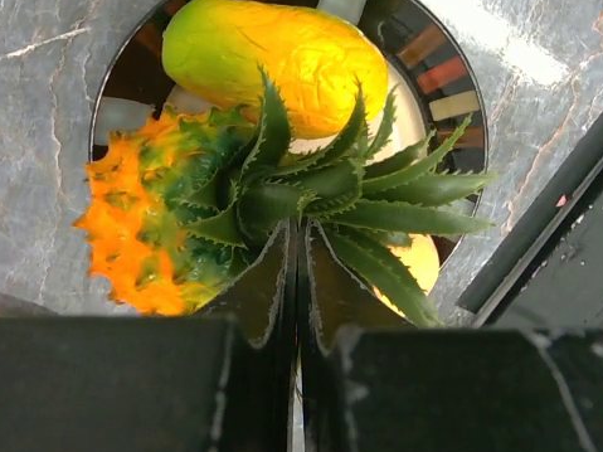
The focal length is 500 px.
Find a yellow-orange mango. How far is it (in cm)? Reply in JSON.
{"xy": [273, 58], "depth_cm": 21.7}
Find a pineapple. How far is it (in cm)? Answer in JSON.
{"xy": [152, 234], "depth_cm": 18.6}
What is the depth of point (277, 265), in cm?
10.6
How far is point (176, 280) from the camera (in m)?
0.185
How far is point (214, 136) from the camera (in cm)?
19.1
